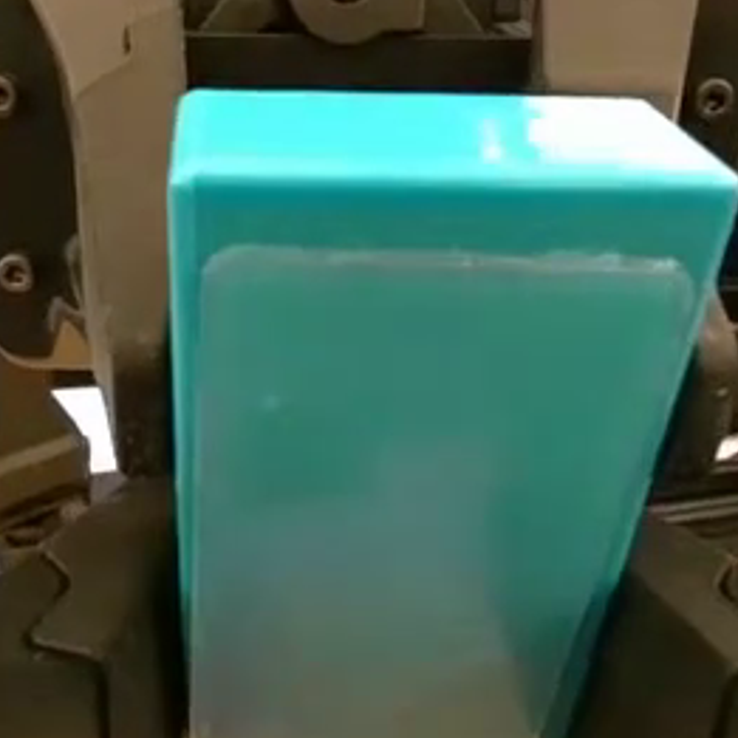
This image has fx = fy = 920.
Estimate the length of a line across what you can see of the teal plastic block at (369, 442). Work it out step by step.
Real size: about 3.6 cm
Endpoints: (179, 442), (660, 442)
Size in pixels = 660 - 179 = 481 px
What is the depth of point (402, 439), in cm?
6.6
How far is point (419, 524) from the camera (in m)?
0.071
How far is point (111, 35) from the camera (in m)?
0.109
